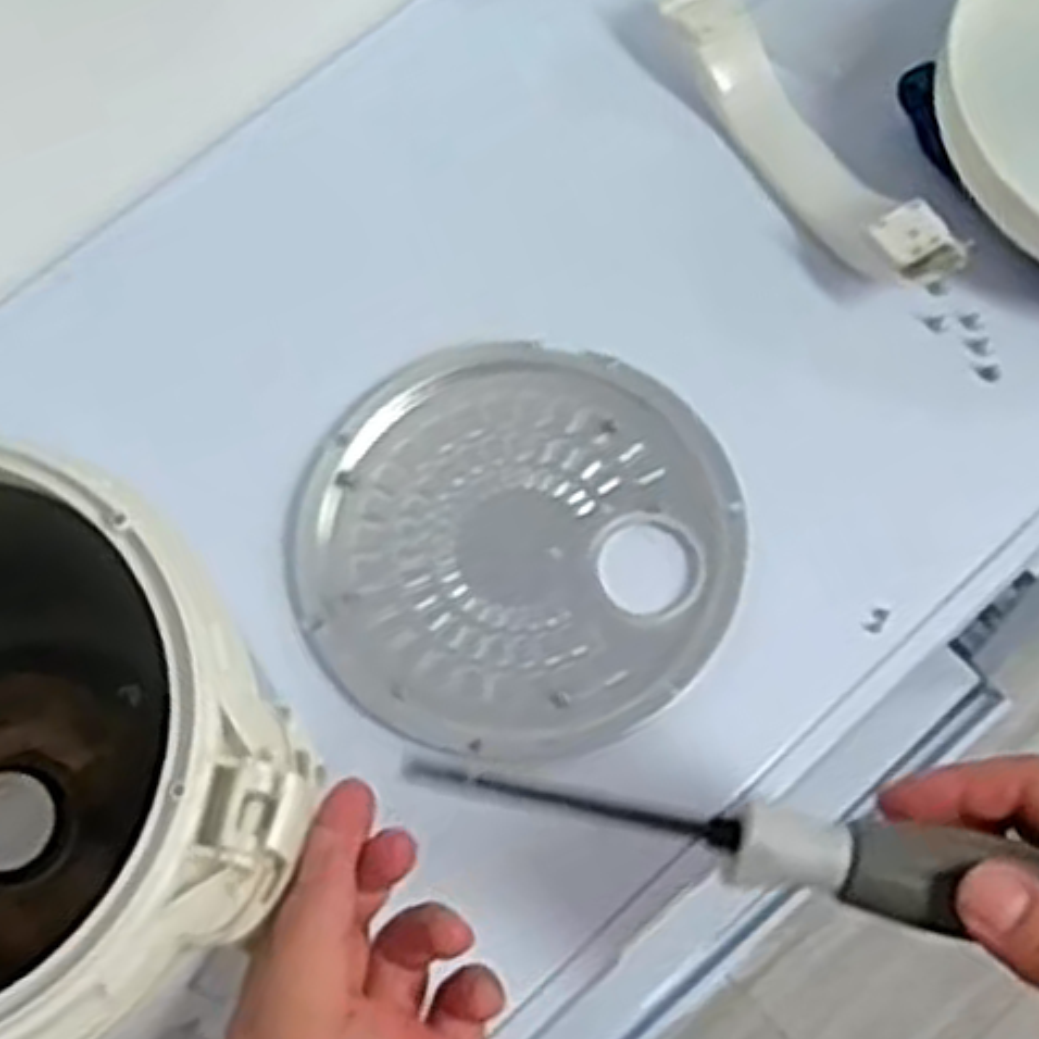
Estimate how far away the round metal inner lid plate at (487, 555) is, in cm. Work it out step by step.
Opposite edges: (284, 555), (747, 555)
True size ≈ 19.4 cm
Size in pixels = 747 − 284 = 463 px
Focal length ≈ 1530 px
Depth = focal length × true size / size in pixels = 1530 × 19.4 / 463 = 64.1 cm
